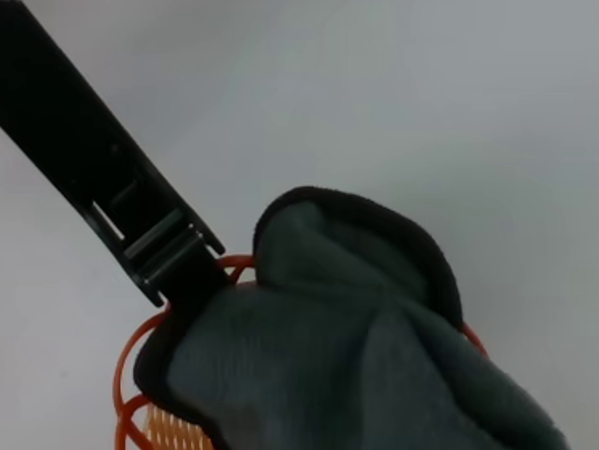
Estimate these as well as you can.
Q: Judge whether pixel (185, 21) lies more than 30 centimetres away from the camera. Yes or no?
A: yes
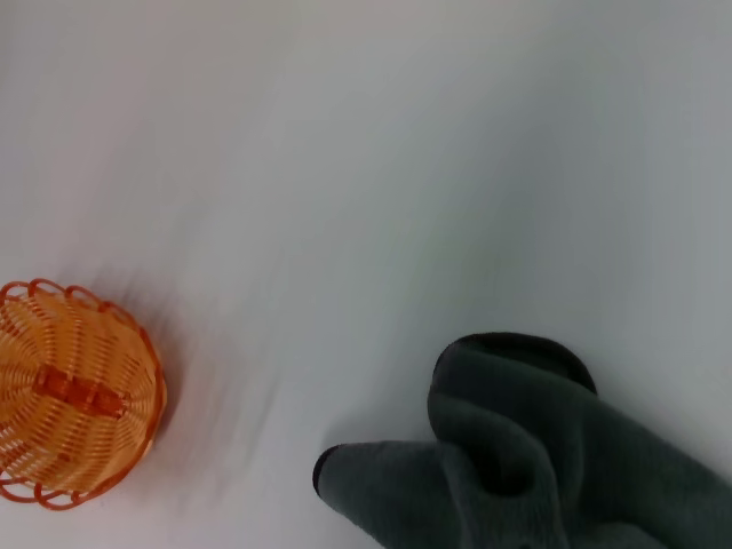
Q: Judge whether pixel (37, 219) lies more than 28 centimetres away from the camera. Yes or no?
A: yes
